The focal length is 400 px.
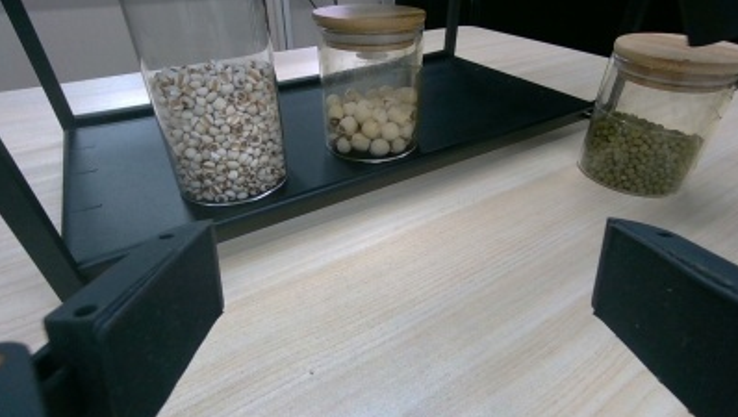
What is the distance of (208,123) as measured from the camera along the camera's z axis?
0.691 ft

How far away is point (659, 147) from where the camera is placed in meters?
0.255

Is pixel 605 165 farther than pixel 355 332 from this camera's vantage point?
Yes

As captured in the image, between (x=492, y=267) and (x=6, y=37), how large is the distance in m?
1.818

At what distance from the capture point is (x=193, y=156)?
223mm

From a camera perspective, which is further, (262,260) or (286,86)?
(286,86)

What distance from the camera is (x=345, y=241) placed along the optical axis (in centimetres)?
23.1

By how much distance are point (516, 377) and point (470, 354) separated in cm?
2.0

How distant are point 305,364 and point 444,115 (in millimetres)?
266

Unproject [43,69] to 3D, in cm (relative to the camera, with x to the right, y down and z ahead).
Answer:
(-27.0, -11.5, 33.4)

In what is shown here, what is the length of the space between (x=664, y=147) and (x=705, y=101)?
0.110 ft

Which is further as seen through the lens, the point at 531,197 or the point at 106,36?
the point at 106,36

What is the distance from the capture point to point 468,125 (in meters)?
0.350

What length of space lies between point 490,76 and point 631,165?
24.6 centimetres

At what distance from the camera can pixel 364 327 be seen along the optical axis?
0.595ft

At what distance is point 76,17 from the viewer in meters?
1.408

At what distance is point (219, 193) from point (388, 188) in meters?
0.111

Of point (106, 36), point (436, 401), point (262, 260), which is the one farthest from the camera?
point (106, 36)

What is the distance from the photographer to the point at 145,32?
0.629ft

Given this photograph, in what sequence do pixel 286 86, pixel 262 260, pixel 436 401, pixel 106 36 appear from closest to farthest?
pixel 436 401 < pixel 262 260 < pixel 286 86 < pixel 106 36

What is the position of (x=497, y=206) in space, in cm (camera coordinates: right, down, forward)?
(8.5, -0.1, 26.4)

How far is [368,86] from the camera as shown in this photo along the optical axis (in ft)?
0.893

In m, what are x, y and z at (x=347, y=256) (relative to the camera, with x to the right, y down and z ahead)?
(-0.012, 0.026, 0.220)
